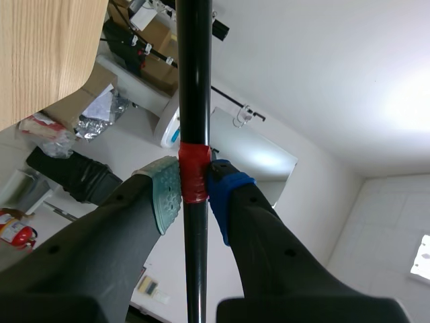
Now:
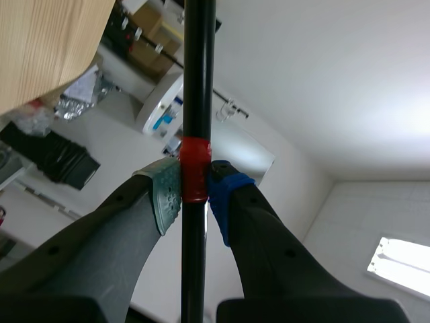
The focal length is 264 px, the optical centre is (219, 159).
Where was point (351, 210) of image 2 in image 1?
[385, 208]
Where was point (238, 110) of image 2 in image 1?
[254, 113]
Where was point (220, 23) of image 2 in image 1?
[227, 28]
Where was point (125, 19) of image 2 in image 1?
[135, 36]
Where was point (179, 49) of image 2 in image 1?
hidden
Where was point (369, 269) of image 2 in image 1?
[412, 271]
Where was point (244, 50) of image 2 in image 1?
[254, 53]
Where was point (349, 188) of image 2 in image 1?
[380, 185]
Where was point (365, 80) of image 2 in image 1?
[385, 69]
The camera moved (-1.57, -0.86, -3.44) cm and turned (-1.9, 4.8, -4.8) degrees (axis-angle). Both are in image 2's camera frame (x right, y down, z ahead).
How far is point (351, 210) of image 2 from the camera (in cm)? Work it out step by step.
Match in image 1: (385, 208)
Lens distortion: small
With the camera's turn undone = (385, 208) rotated by (1.9, -4.8, 4.8) degrees = (351, 209)
Shift in y = 209 - 210 = -1 px, too small to triangulate
Depth ≈ 239.5 cm
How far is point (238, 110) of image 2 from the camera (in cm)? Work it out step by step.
Match in image 1: (254, 113)
Lens distortion: small
With the camera's turn undone = (254, 113) rotated by (1.9, -4.8, 4.8) degrees = (236, 107)
Shift in y = 107 - 110 = -3 px, too small to triangulate
Depth ≈ 173.1 cm
